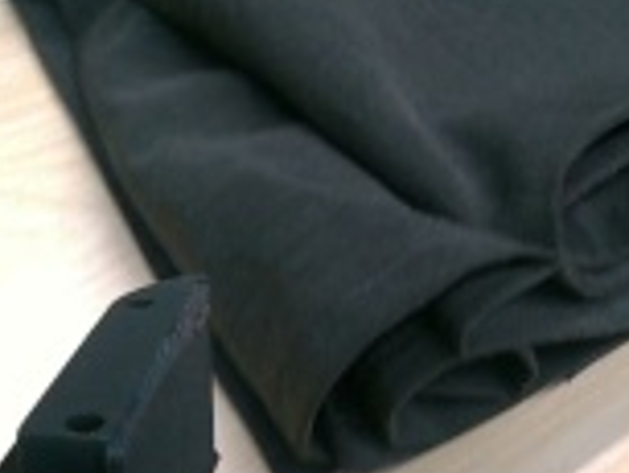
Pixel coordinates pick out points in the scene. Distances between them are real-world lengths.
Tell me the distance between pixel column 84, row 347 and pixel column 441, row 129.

Just about 14.5cm.

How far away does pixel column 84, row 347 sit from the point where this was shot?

Looks like 8.8cm.

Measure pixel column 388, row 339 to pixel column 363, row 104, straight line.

Just about 6.3cm.

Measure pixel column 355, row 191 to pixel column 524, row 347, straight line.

Roughly 5.1cm.

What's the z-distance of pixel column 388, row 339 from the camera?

I'd estimate 18.6cm.

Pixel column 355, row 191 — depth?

It's 20.2cm away.

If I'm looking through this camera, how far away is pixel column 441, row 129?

Close to 21.8cm.

